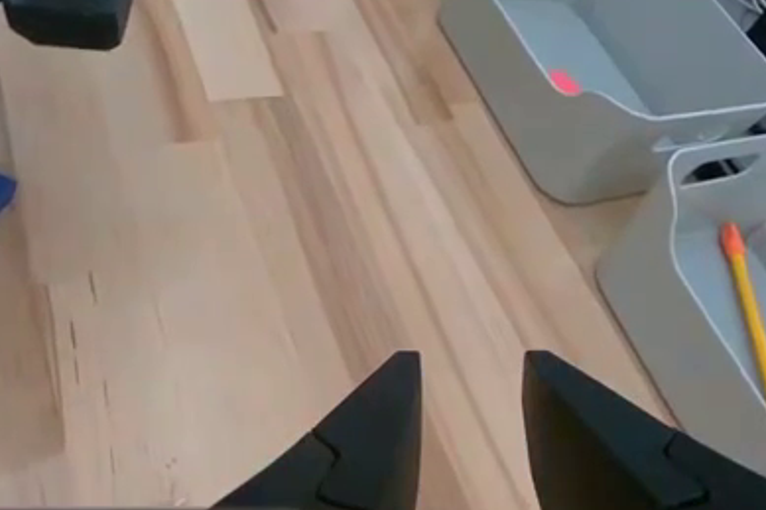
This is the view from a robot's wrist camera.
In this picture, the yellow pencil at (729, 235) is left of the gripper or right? right
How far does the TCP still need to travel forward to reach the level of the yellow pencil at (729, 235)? 27.2cm
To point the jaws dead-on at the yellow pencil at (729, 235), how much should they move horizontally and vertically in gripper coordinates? right 17.7cm, then down 6.2cm
